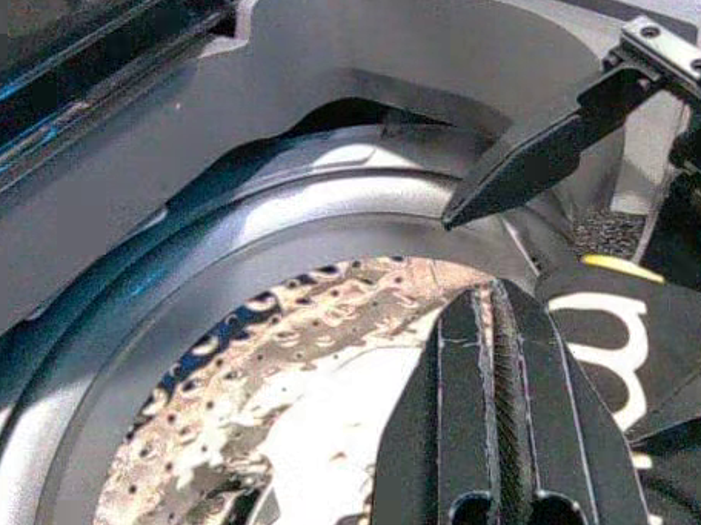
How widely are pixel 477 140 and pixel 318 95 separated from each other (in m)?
0.11

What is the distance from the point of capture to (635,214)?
0.22 m

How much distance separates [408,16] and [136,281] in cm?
24.8

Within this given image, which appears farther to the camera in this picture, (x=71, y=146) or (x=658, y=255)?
(x=71, y=146)

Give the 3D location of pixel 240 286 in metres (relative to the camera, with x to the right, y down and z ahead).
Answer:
(-0.083, 0.017, 0.482)

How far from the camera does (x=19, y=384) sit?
0.39 meters

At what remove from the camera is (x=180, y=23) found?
35.0 centimetres

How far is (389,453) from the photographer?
0.08 meters

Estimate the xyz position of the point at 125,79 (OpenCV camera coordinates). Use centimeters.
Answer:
(-12.1, -9.9, 33.9)

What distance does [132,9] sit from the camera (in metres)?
0.34

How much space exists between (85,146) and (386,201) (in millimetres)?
205

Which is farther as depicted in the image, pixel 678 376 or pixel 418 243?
pixel 418 243

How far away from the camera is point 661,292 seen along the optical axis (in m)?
0.15

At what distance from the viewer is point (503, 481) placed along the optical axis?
0.235 ft

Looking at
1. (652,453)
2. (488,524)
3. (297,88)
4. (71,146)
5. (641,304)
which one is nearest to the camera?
(488,524)

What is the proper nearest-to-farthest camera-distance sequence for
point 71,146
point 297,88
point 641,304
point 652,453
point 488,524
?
point 488,524 < point 652,453 < point 641,304 < point 71,146 < point 297,88

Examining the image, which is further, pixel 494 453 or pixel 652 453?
pixel 652 453

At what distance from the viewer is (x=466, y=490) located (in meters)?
0.07

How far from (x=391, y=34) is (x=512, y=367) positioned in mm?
314

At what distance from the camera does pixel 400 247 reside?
482 millimetres

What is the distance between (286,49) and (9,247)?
0.597 feet

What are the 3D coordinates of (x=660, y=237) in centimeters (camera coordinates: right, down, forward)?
(8.9, -0.7, 17.3)

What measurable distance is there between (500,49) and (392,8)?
0.238 feet
